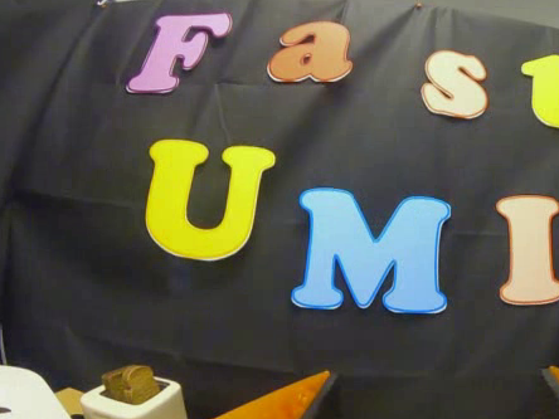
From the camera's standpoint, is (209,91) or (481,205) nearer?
(481,205)

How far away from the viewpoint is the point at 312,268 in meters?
0.933

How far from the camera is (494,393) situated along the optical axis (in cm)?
76.5

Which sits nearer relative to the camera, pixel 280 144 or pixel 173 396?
pixel 173 396

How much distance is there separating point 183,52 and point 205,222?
55.9cm

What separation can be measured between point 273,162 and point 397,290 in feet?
1.496

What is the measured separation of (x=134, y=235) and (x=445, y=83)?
93.9 cm

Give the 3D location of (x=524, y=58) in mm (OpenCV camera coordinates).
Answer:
(680, -521, 957)

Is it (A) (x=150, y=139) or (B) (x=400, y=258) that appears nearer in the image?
(B) (x=400, y=258)

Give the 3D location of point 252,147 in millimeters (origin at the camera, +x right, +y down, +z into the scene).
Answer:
(-74, -172, 1023)

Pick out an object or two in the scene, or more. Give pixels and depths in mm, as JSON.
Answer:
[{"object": "toaster", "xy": [135, 417], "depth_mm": 546}]

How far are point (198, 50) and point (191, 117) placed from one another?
234mm

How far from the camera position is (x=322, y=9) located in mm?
1112

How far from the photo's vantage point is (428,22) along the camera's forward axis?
1.051 m

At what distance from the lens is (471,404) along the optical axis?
775 millimetres

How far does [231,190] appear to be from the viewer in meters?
1.006

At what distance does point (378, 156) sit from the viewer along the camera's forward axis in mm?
965

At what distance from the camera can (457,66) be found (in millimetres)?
984
